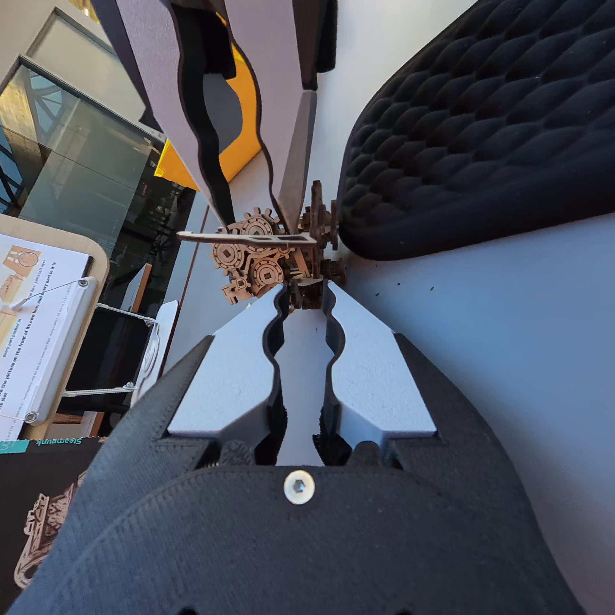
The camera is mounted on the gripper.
**At what distance from the camera does the point at (44, 213) appear?
[A] 622 centimeters [B] 319 centimeters**
[B]

**At what distance from the camera does the black quilted cushion near (482, 133) appear?
[A] 5 centimeters [B] 11 centimeters**
[B]

**At what distance from the camera does the point at (326, 95) appear?
[A] 27 centimeters [B] 19 centimeters**
[A]

